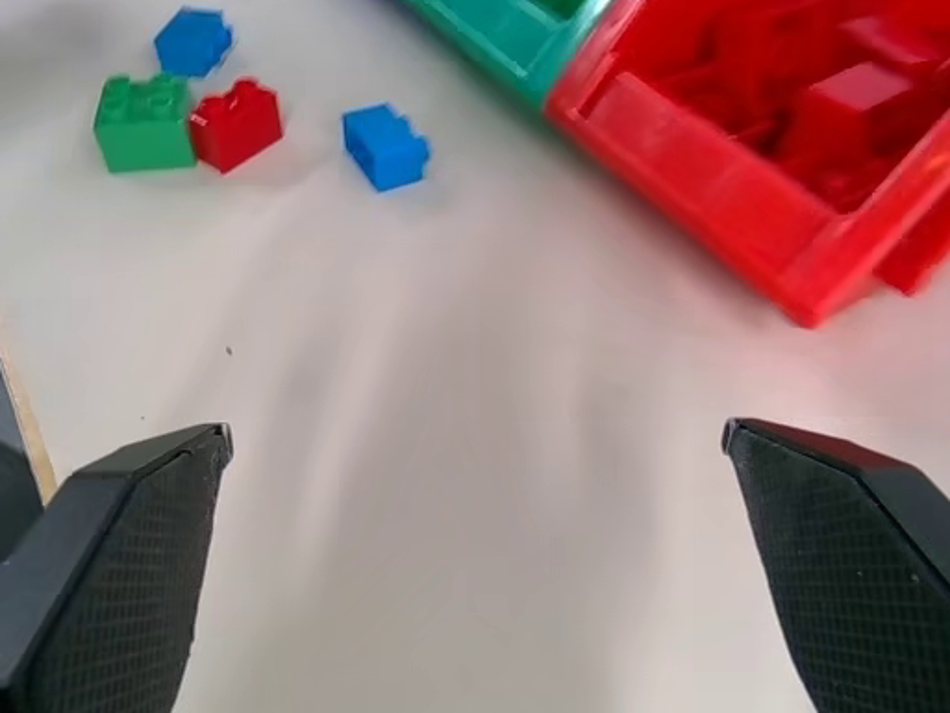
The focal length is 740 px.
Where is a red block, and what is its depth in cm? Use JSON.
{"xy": [232, 126], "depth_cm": 26.5}
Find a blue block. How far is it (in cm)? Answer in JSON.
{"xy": [380, 141], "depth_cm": 26.1}
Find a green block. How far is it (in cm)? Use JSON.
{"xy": [143, 132], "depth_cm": 26.0}
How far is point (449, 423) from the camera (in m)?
0.200
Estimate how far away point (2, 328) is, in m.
0.218
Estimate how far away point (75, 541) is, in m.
0.066
